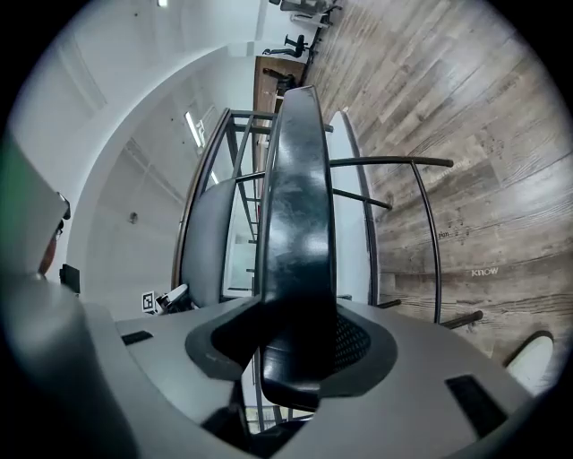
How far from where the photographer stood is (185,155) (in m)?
2.907

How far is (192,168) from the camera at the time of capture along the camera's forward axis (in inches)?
131.30

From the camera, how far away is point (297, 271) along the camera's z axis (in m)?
0.099

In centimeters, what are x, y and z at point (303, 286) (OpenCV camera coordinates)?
(1.1, 4.3, 9.9)

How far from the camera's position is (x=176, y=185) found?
281.3cm

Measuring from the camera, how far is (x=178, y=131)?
236.9 cm

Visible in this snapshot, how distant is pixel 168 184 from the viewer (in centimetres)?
252.3

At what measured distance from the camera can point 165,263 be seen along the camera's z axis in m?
2.644

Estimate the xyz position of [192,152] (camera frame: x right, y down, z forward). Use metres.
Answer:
(-2.822, -2.275, 3.156)

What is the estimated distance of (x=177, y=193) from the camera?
2894 millimetres

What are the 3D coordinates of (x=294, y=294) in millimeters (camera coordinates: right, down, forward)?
(4, 49, 98)

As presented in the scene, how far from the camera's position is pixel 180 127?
2383 mm
